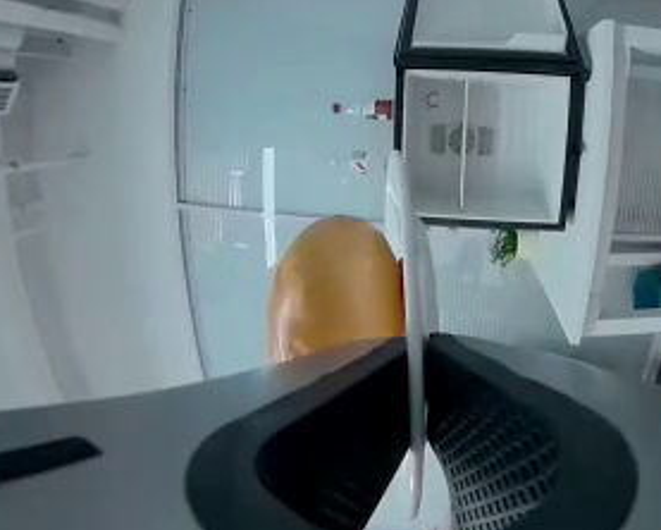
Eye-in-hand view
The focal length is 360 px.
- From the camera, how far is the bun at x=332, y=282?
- Approximately 14.0 centimetres
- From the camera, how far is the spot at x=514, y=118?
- Approximately 87.4 centimetres
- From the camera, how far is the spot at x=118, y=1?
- Approximately 140.9 centimetres
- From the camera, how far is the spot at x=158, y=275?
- Approximately 196.9 centimetres
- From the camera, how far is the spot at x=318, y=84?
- Approximately 132.4 centimetres
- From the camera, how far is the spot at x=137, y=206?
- Approximately 184.4 centimetres
